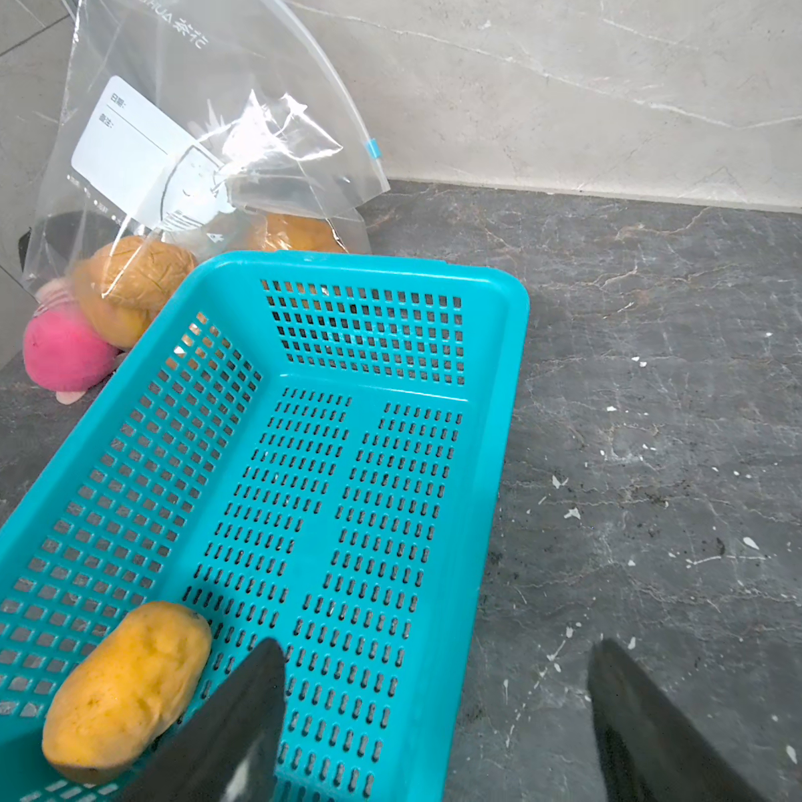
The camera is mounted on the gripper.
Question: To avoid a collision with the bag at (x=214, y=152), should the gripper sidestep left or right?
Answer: right

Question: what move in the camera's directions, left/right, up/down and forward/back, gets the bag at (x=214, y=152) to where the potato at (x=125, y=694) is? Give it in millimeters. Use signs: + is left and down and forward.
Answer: [+1, +320, -92]

